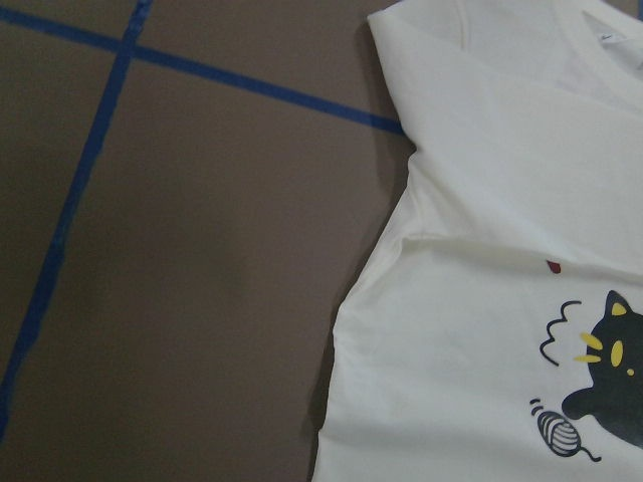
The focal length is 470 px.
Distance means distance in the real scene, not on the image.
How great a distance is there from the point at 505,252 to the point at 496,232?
15mm

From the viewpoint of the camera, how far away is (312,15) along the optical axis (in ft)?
1.085

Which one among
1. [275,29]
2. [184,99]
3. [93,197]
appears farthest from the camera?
[275,29]

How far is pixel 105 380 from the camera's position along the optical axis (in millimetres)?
261

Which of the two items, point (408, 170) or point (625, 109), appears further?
point (625, 109)

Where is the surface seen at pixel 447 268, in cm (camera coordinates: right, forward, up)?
(8.5, 31.5, -1.7)

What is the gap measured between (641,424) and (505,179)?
0.647 feet

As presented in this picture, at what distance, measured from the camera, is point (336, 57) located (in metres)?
0.329

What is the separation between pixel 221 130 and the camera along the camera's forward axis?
0.301 m

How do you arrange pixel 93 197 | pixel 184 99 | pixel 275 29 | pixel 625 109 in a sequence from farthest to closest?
1. pixel 625 109
2. pixel 275 29
3. pixel 184 99
4. pixel 93 197

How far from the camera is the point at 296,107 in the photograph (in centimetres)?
31.5

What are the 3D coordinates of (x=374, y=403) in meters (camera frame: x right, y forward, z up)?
(0.033, 0.292, -0.100)

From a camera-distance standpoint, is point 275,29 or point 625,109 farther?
point 625,109

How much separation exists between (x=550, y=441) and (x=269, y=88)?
0.300m

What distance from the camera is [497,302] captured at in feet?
1.045

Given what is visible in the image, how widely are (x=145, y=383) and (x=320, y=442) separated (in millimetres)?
109

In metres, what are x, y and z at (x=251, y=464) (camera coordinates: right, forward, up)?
(-0.041, 0.270, -0.128)

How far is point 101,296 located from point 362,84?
21.9cm

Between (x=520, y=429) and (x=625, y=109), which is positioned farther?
(x=625, y=109)

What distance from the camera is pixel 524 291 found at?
325 mm

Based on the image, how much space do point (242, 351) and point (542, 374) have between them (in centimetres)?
20.2

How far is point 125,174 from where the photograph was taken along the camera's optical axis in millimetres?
283

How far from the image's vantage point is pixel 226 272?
287 mm
